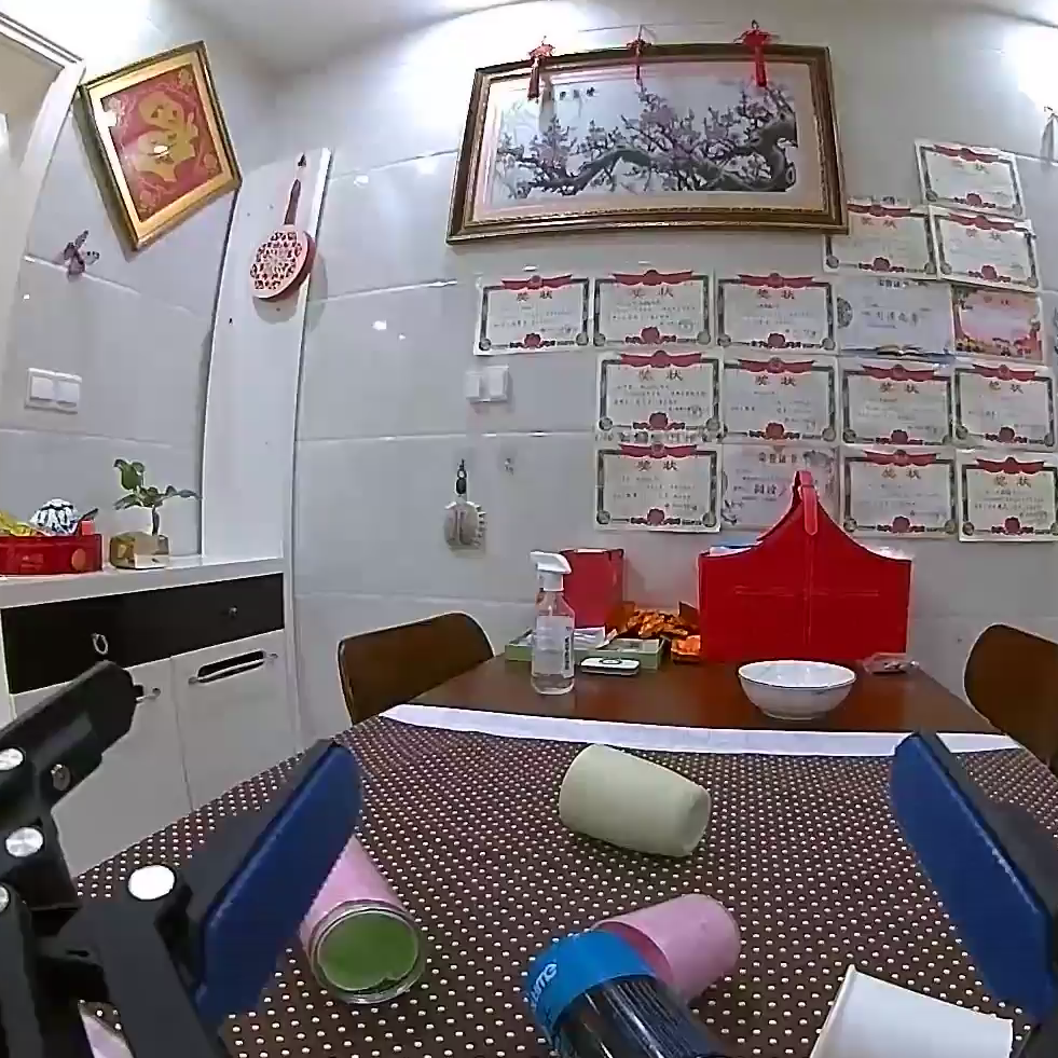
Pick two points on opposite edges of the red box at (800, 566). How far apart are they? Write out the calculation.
Real span ≈ 41.5 cm
Edge pixels: (699, 566), (909, 568)
Span in pixels = sqrt((909 - 699)^2 + (568 - 566)^2) = 210 px
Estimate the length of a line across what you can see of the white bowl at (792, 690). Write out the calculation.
Real span ≈ 14.8 cm
Edge pixels: (743, 690), (849, 690)
Span in pixels = 849 - 743 = 106 px
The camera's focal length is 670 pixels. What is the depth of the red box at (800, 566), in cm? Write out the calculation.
Distance from the camera = focal length * real span / span in pixels = 670 * 41.5 / 210 = 132.4 cm
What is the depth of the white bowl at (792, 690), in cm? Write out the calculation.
Distance from the camera = focal length * real span / span in pixels = 670 * 14.8 / 106 = 93.5 cm
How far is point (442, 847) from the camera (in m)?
0.50
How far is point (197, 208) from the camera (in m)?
1.47
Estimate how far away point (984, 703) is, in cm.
111.5
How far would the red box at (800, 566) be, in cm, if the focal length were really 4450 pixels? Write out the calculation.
Distance from the camera = focal length * real span / span in pixels = 4450 * 41.5 / 210 = 879.4 cm
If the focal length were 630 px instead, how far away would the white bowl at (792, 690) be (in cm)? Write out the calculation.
Distance from the camera = focal length * real span / span in pixels = 630 * 14.8 / 106 = 88.0 cm
